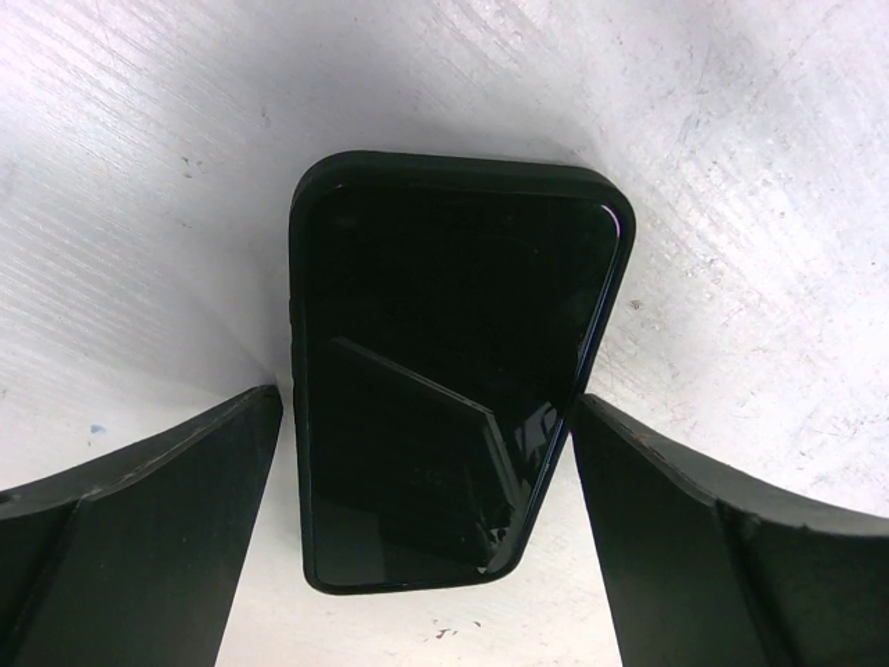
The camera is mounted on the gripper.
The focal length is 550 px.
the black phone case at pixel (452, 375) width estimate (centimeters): 7.6
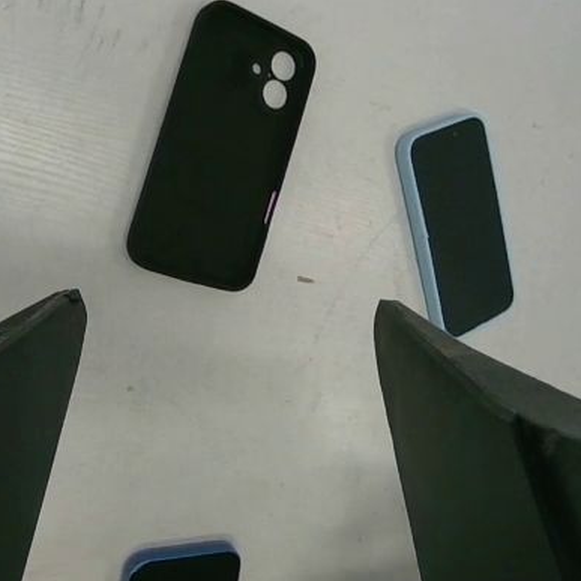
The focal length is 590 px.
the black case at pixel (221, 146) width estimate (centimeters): 7.8
